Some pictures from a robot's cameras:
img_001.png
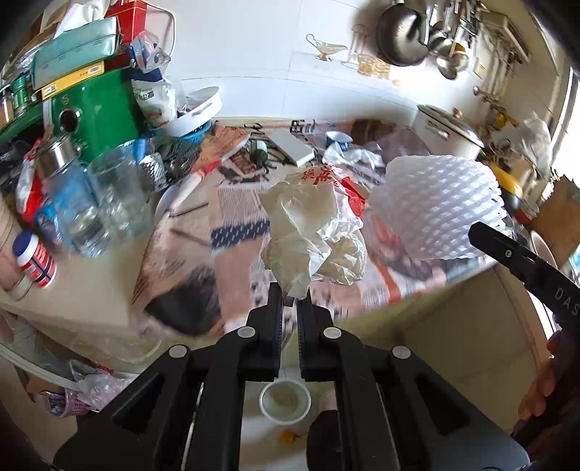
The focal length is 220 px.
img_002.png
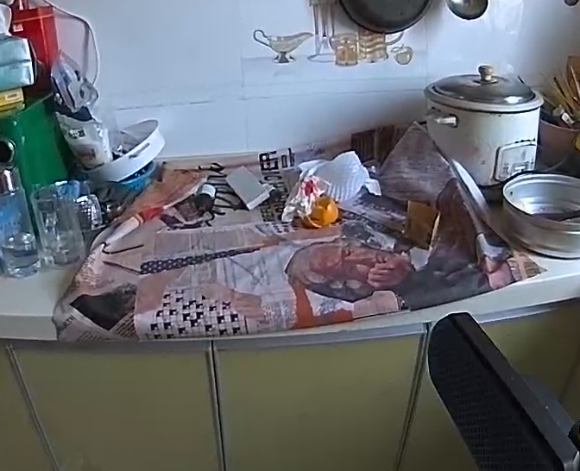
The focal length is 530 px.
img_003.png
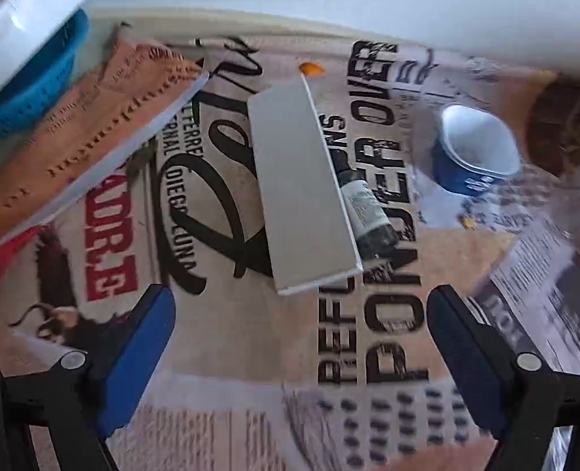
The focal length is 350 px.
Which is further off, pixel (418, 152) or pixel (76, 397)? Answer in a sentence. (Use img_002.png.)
Between pixel (418, 152) and pixel (76, 397), the one lying at greater depth is pixel (418, 152).

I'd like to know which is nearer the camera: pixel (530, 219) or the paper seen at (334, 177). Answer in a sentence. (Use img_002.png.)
Of the paper seen at (334, 177) and pixel (530, 219), the one nearer the lens is pixel (530, 219).

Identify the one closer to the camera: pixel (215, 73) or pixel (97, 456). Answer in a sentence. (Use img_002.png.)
Measured from the camera, the closer of pixel (215, 73) and pixel (97, 456) is pixel (97, 456).

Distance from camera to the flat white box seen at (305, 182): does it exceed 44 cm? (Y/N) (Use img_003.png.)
N

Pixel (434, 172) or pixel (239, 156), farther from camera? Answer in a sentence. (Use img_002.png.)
Between pixel (239, 156) and pixel (434, 172), the one that lies farther from the camera is pixel (239, 156).

